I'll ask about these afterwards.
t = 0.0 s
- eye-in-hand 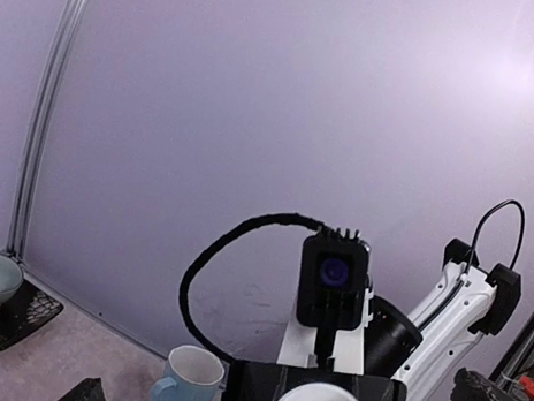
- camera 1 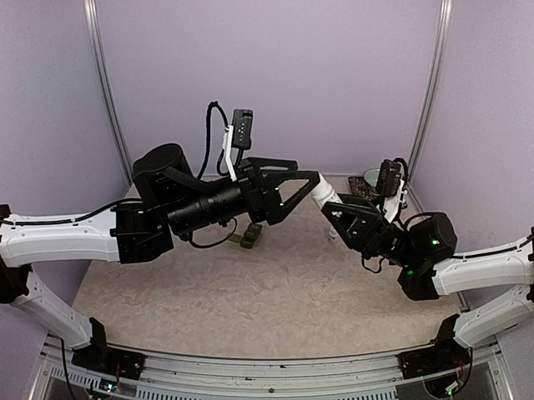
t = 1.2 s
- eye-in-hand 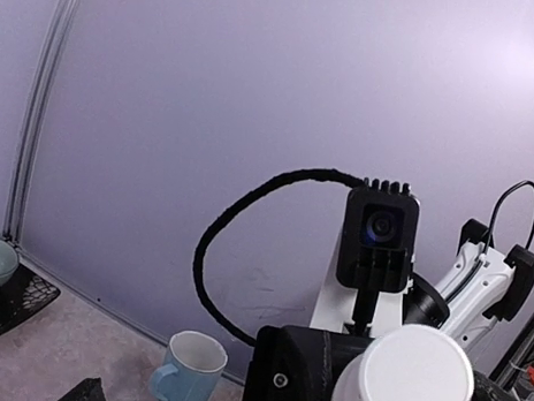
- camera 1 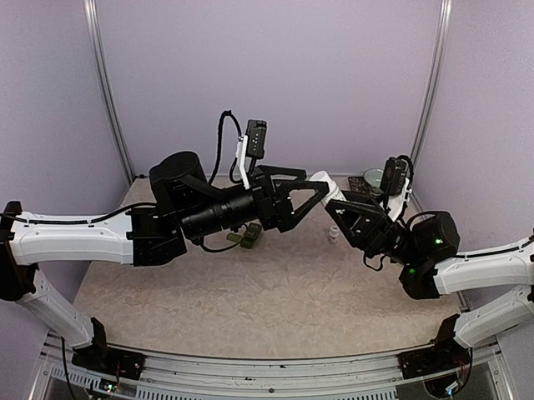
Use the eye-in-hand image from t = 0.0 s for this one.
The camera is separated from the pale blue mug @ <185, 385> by 19.6 inches.
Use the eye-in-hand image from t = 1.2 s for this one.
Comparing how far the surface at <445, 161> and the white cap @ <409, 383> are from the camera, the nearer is the white cap @ <409, 383>.
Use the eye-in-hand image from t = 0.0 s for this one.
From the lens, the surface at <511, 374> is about 23.2 inches away.
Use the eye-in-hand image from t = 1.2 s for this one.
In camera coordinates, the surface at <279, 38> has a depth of 23.6 inches.
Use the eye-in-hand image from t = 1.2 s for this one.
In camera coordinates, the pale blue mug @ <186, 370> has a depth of 19.0 inches.
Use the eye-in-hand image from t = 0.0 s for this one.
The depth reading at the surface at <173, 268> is 28.7 inches.
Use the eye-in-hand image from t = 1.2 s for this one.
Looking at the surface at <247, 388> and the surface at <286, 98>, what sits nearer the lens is the surface at <247, 388>.
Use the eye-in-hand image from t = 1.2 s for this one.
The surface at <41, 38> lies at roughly 25.8 inches from the camera.
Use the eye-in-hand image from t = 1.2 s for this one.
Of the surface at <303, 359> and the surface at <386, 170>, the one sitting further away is the surface at <386, 170>.
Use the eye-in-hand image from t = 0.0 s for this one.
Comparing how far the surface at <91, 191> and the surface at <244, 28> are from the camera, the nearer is the surface at <244, 28>.
